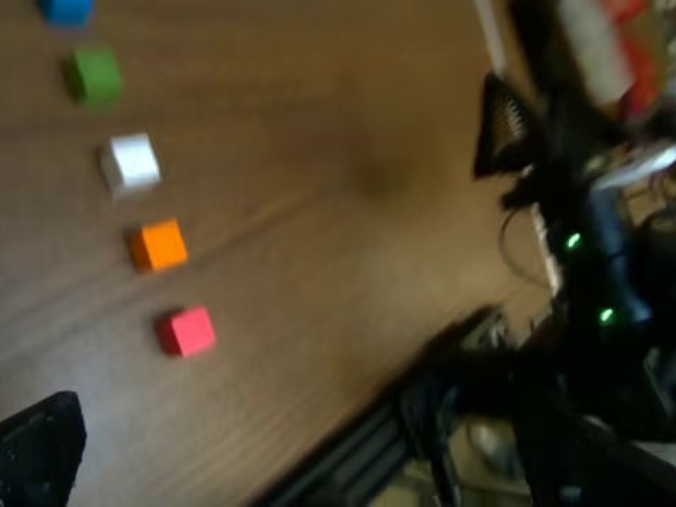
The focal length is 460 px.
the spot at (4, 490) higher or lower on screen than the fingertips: Lower
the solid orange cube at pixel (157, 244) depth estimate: 12.4 inches
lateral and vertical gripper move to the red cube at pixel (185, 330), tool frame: Left: 3.5 inches and down: 4.5 inches
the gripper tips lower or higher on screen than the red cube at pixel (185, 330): Lower
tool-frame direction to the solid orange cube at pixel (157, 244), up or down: Down
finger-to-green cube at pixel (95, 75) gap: 11.6 inches
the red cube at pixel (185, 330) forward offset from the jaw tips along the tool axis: 7.2 inches
